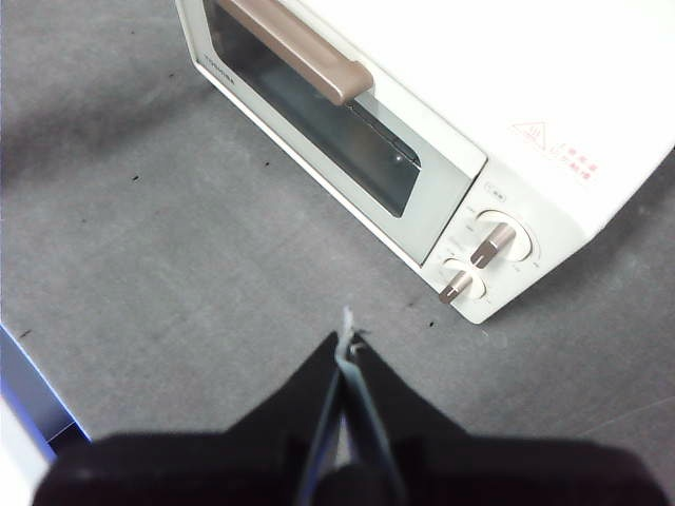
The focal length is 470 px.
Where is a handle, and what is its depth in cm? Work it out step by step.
Position in the image: (341, 78)
Edge pixels: (281, 58), (308, 27)
Size in the image = √((308 - 281)² + (58 - 27)²) = 41 px
True size ≈ 2.4 cm
Depth = focal length × true size / size in the image = 470 × 2.4 / 41 = 27.5 cm
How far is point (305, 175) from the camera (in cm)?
46.0
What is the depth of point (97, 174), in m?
0.44
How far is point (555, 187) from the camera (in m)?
0.23
